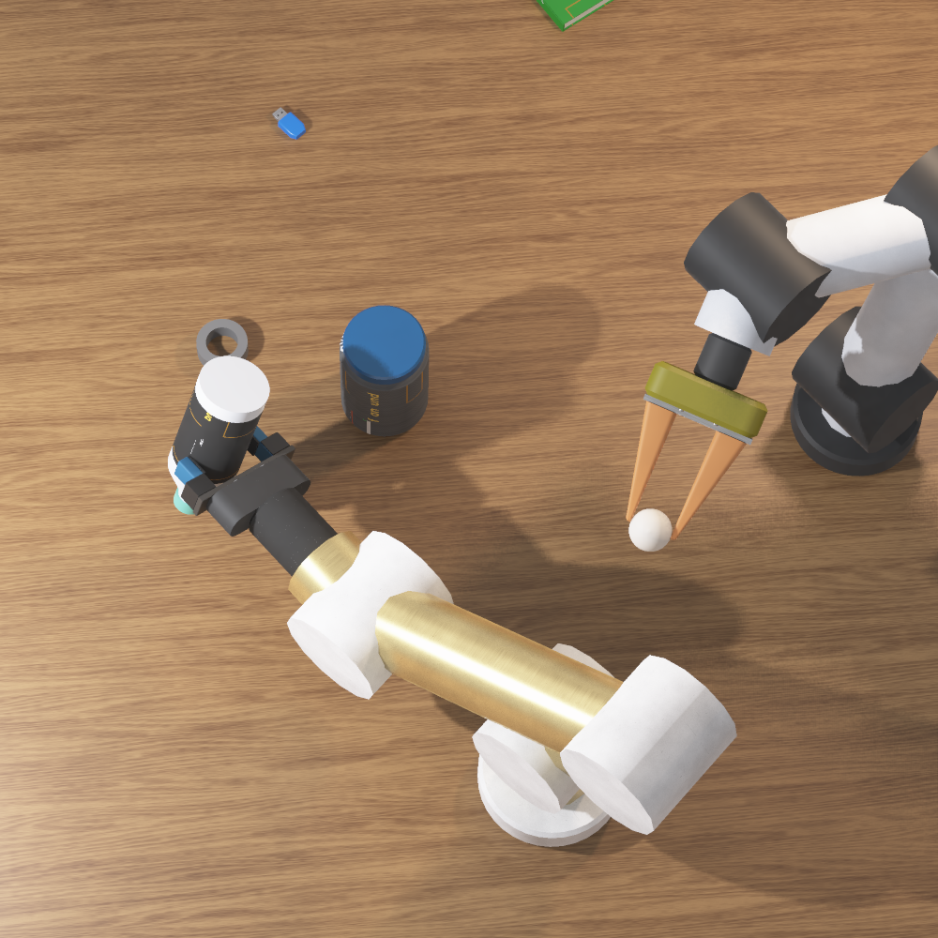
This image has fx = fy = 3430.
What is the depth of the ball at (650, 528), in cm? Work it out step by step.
True size: about 3.9 cm
Edge pixels: (650, 508), (650, 551)
Apparent size = 551 - 508 = 43 px
Distance from the camera = focal length * true size / apparent size = 3430 * 3.9 / 43 = 311.1 cm
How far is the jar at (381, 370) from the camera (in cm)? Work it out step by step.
True size: about 8.4 cm
Edge pixels: (340, 370), (428, 370)
Apparent size = 428 - 340 = 88 px
Distance from the camera = focal length * true size / apparent size = 3430 * 8.4 / 88 = 327.4 cm
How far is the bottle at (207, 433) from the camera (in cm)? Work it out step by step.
True size: about 6.6 cm
Edge pixels: (181, 423), (247, 449)
Apparent size = sqrt((247 - 181)^2 + (449 - 423)^2) = 71 px
Distance from the camera = focal length * true size / apparent size = 3430 * 6.6 / 71 = 318.8 cm
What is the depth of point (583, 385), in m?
3.427
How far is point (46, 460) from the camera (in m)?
3.383
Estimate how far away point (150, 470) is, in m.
3.381
